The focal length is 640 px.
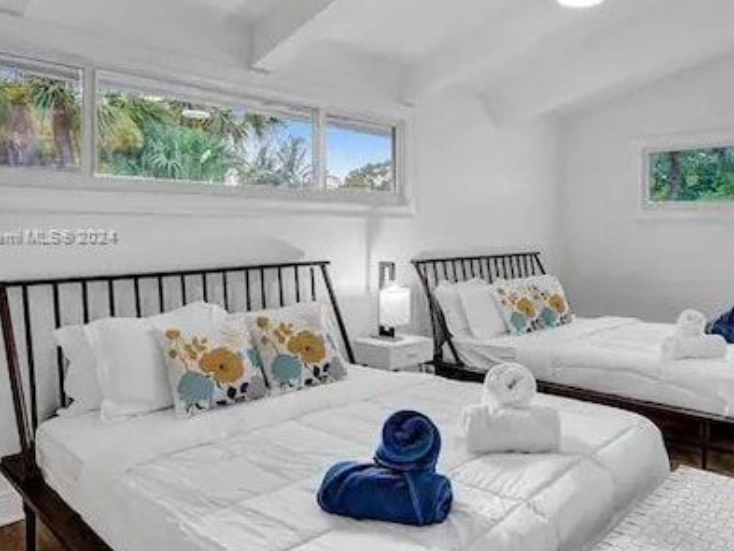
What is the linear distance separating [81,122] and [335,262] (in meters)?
1.63

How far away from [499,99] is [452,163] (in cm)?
77

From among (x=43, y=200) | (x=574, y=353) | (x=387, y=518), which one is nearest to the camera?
(x=387, y=518)

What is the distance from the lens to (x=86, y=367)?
290 centimetres

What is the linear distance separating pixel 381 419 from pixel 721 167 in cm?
405

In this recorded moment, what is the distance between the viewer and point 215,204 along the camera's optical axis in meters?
3.59

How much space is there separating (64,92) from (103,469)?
1.88 metres

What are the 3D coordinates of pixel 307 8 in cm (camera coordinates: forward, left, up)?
(318, 29, 134)

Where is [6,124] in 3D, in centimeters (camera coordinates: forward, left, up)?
(309, 160, 69)

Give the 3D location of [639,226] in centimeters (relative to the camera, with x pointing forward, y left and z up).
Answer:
(548, -248, 44)

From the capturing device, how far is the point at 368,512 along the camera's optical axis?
174 centimetres

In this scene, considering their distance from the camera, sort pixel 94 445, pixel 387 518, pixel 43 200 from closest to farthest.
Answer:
pixel 387 518, pixel 94 445, pixel 43 200

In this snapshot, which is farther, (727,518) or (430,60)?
(430,60)

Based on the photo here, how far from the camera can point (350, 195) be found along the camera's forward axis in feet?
14.3

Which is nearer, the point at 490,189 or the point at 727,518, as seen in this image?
the point at 727,518

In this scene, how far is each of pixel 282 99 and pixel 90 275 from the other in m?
1.51

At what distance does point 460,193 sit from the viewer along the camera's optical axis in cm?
505

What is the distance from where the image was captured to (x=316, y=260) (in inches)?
160

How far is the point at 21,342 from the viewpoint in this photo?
3.07 m

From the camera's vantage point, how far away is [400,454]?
1.78m

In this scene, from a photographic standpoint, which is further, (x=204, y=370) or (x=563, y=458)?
(x=204, y=370)

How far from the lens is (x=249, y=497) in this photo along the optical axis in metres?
1.97

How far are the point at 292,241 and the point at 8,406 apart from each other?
161 cm
